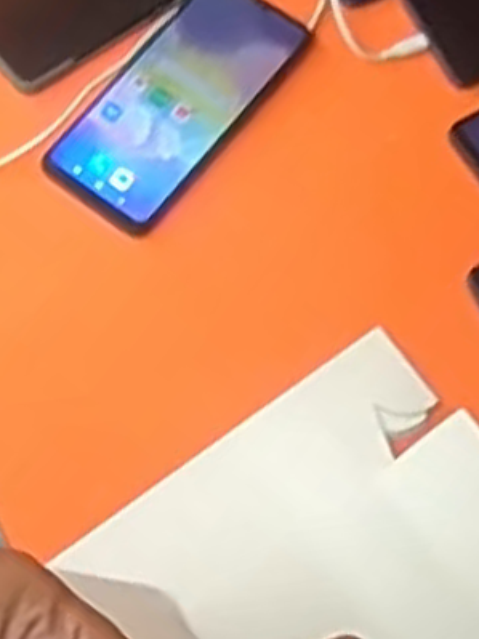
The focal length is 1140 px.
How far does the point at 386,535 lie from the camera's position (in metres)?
0.569

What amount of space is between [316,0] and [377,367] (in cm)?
23.0

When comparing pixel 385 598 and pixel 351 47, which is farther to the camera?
pixel 351 47

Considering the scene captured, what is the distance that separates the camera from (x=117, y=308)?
0.613 m

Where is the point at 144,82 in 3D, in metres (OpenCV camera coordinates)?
(-0.054, -0.135, 0.645)

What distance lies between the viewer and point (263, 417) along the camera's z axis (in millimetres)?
578

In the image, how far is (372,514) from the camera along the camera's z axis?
571mm

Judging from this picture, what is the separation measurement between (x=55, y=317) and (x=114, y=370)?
0.146ft

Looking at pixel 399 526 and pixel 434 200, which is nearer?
pixel 399 526

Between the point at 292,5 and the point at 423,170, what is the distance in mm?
129

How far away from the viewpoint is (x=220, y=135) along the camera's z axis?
2.098 ft

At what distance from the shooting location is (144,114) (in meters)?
0.638

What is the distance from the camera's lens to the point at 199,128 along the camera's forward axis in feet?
2.092

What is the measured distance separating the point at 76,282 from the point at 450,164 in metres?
0.217

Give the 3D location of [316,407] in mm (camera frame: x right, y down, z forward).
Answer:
(38, 44, 582)

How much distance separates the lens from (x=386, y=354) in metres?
0.593

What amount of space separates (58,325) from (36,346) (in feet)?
0.055

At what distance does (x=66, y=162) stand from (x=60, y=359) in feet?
0.360

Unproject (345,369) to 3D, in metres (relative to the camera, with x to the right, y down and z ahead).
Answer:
(0.053, 0.025, 0.590)

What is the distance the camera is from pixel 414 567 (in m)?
0.564
